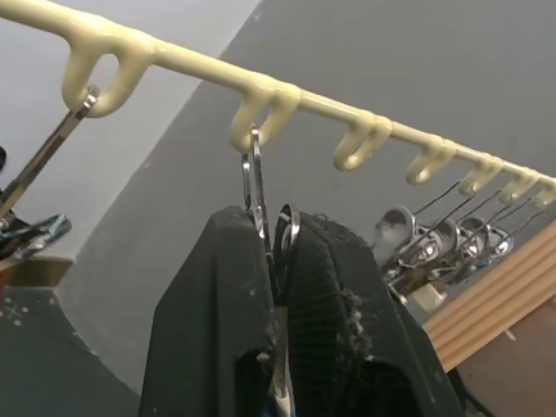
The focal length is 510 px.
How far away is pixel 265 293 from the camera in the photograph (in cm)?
6.9

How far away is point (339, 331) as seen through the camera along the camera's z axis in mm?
68

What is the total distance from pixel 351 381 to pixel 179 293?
0.03 metres

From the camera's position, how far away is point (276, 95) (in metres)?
0.12

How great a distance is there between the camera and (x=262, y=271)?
0.07m

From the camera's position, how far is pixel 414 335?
0.07 metres

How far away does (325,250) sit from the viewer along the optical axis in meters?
0.08

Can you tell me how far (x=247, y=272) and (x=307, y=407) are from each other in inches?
0.80

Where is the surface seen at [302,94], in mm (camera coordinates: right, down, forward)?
(6, -30, 133)

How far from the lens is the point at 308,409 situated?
7.1cm

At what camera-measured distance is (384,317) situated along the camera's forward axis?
70 millimetres

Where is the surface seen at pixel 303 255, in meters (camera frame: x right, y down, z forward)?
(0.004, 0.008, 0.086)

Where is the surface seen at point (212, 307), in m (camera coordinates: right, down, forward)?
(-0.009, 0.013, 0.066)

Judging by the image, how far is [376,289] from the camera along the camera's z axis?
0.244 ft
